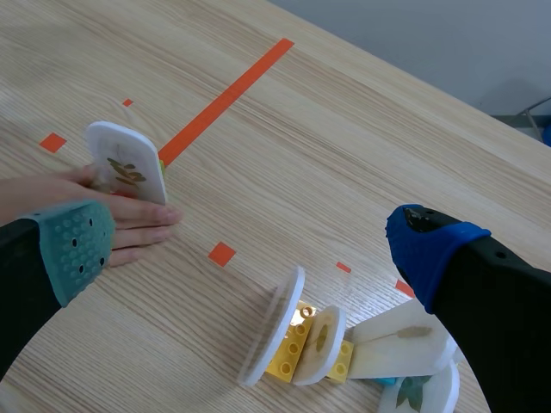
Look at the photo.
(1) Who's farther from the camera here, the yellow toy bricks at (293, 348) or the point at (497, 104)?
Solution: point at (497, 104)
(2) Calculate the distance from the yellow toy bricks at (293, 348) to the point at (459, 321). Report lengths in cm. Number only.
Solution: 21.6
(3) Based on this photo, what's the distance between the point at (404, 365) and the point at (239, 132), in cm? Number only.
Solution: 29.5
